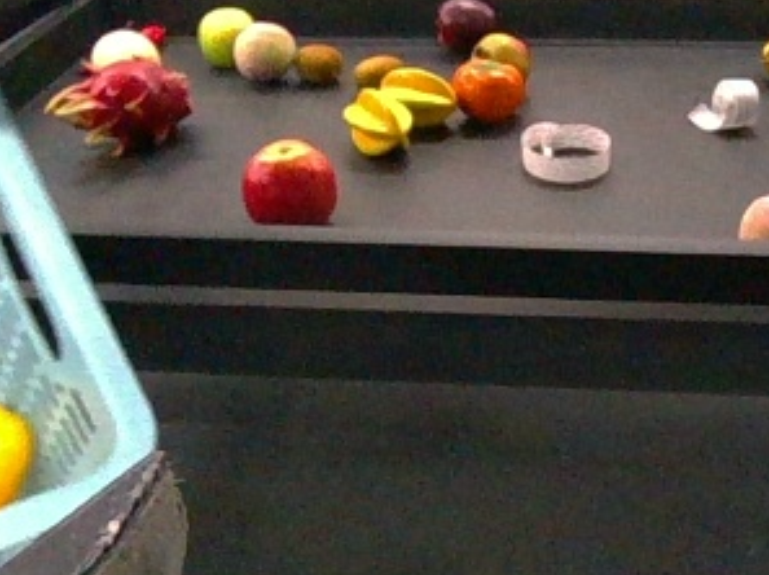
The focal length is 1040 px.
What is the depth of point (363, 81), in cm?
131.4
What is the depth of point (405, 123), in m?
1.18
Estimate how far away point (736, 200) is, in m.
1.06
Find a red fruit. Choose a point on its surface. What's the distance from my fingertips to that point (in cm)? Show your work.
Where the fingertips would meet: pixel (575, 477), depth ≈ 10.0 cm
Red fruit: pixel (135, 102), depth ≈ 119.6 cm
Forward = object depth − fingertip depth = 119.6 − 10.0 = 109.6 cm
Right of the fingertips ≈ -42.5 cm
Down from the fingertips ≈ -18.9 cm
Total distance = √(forward² + right² + down²) = √(109.6² + (-42.5)² + (-18.9)²) = 119.1 cm
